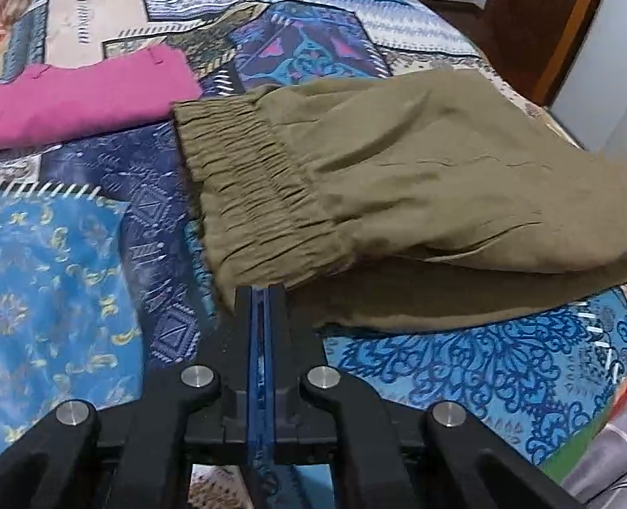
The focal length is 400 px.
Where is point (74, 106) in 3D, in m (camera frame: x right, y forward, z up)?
(-0.230, 0.318, 0.138)

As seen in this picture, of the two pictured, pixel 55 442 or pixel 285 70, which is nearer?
pixel 55 442

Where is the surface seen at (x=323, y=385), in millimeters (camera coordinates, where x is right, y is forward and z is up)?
(3, 79, -27)

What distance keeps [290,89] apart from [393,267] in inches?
6.32

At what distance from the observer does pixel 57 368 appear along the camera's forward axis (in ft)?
0.637

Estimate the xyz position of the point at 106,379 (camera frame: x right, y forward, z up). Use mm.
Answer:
(-116, 203, -77)

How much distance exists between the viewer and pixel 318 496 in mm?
139

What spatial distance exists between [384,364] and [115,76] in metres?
0.397

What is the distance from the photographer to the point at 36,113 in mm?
299

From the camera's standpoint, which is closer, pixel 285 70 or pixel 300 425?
pixel 300 425

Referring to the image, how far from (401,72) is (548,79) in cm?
119.7

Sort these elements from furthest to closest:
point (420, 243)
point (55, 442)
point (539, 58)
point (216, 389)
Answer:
point (539, 58), point (420, 243), point (216, 389), point (55, 442)

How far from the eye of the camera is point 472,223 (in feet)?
0.507

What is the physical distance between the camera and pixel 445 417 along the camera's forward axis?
7.2 cm

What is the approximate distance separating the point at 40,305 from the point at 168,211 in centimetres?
11.0

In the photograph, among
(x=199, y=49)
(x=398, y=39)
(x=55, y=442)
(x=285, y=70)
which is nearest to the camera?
(x=55, y=442)

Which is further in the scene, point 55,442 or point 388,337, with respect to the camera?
point 388,337

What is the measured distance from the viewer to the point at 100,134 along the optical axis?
1.097ft

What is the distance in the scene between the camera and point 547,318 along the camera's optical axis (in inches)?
7.31

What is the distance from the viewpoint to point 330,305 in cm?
17.1

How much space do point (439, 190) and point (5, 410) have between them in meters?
0.255

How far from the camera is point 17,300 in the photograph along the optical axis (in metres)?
0.202

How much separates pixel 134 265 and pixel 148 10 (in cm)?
48.0
